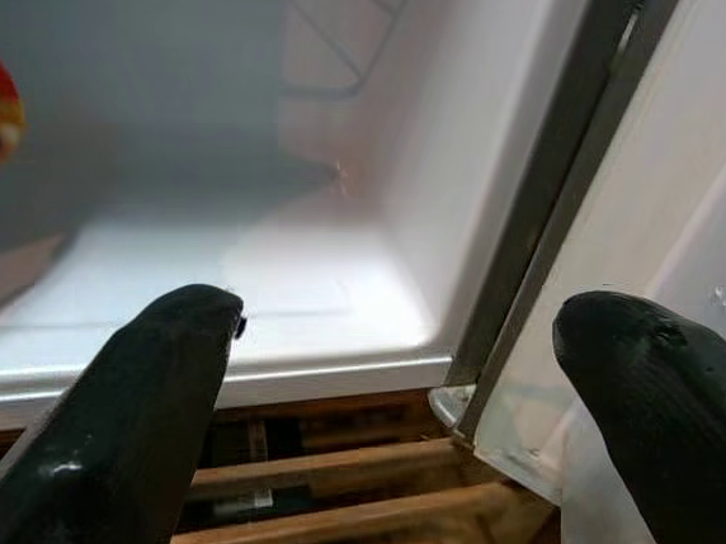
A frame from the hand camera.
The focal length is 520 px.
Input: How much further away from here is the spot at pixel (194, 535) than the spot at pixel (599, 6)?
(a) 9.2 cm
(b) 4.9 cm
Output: b
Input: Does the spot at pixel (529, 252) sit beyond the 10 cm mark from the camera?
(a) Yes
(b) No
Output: a
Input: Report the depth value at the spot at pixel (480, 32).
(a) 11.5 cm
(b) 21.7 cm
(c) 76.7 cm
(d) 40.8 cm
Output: b
